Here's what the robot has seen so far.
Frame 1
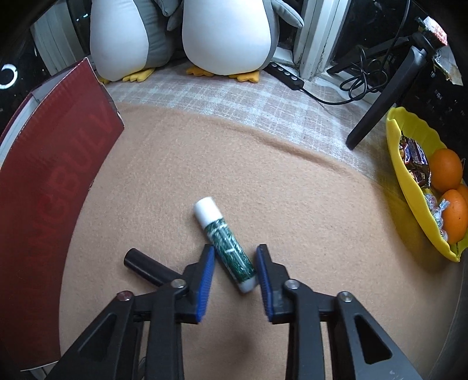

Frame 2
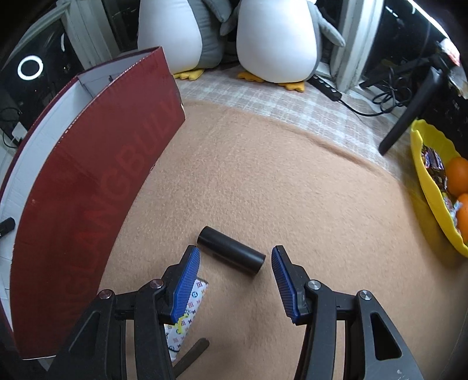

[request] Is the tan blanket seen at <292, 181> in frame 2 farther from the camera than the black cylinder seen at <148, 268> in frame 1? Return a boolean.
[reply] True
